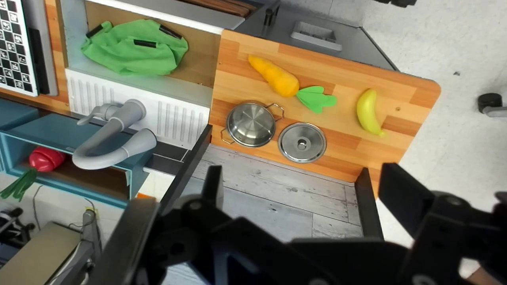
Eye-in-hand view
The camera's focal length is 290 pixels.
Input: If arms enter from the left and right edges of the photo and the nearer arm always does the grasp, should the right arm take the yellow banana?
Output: yes
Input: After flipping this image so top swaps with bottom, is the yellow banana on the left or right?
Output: right
